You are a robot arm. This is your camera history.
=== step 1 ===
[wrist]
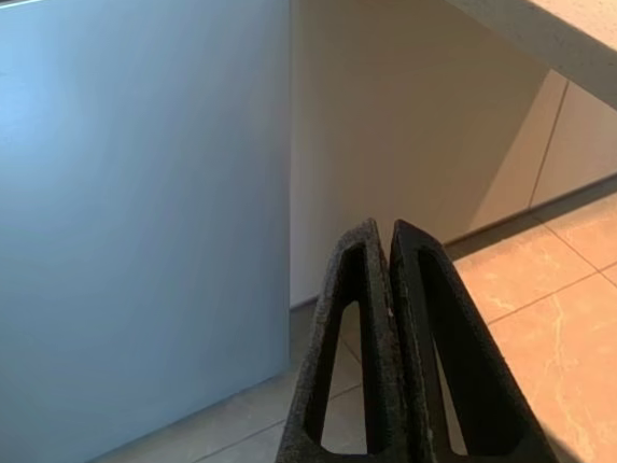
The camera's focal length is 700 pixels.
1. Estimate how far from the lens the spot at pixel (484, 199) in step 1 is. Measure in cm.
140cm
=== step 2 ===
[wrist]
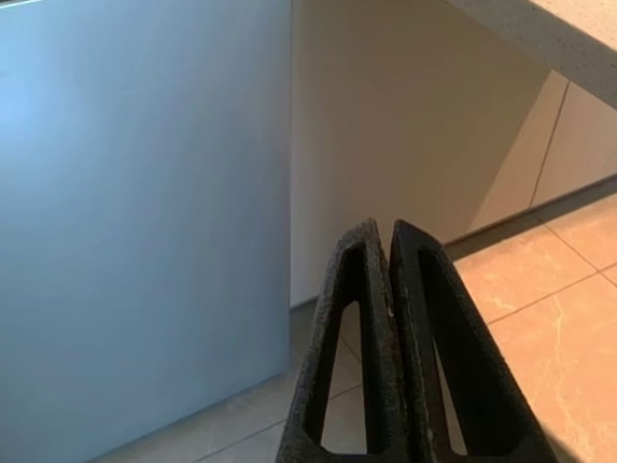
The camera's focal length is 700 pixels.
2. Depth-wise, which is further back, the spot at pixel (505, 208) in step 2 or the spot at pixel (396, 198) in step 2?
The spot at pixel (505, 208) in step 2
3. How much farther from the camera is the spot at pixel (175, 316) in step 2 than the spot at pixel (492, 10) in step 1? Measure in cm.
43cm
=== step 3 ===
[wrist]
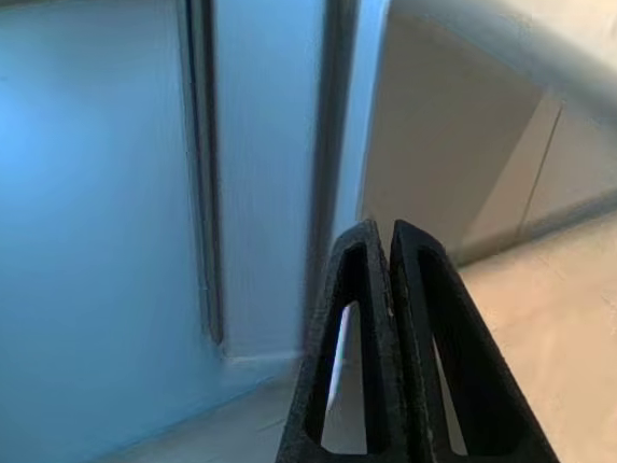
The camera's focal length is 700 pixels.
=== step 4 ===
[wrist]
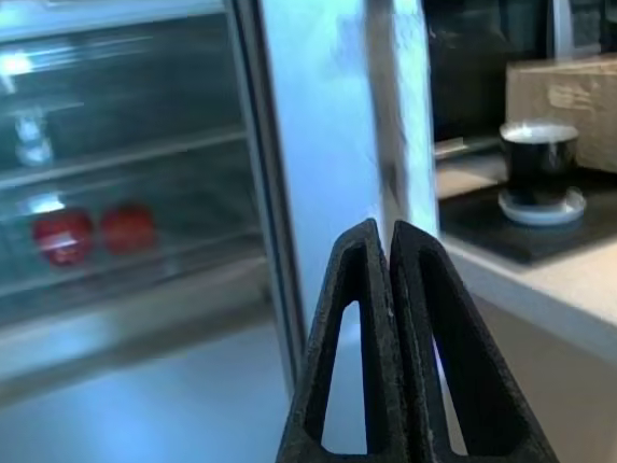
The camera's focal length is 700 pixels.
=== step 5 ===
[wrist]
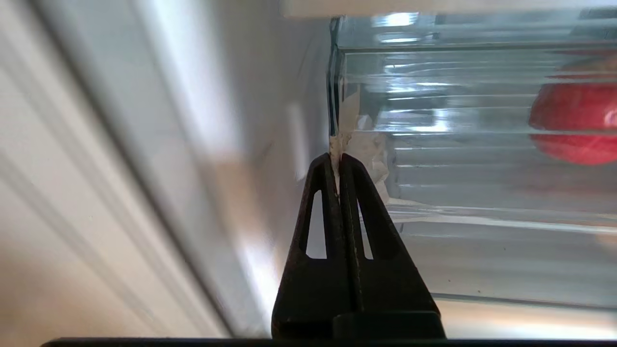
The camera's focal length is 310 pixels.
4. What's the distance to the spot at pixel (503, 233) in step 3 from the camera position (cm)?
150cm
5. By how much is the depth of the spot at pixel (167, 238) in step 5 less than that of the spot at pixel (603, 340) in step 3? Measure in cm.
118cm
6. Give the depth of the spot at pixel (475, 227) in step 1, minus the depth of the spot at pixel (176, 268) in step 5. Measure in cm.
121cm
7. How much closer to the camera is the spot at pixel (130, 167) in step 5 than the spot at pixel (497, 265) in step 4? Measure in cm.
58cm
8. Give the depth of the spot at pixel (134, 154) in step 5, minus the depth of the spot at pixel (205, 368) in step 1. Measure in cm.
-97cm
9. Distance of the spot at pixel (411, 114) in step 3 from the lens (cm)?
114cm
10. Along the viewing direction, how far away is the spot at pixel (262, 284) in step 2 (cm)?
109cm
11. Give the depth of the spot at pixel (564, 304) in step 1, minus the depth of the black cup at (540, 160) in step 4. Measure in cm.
58cm
